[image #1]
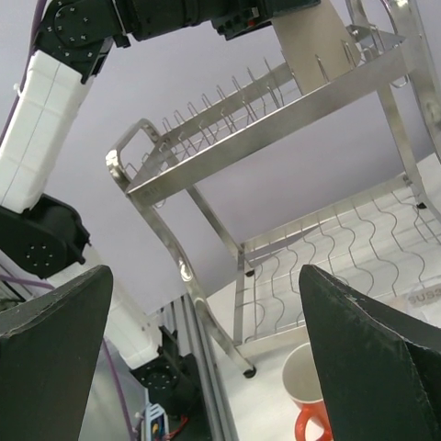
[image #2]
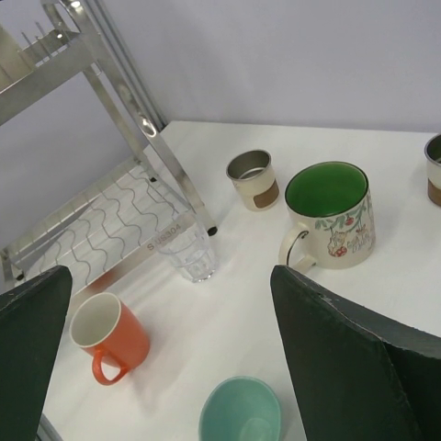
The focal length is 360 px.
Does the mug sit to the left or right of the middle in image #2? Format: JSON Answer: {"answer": "right"}
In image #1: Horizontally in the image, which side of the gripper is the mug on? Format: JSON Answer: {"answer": "right"}
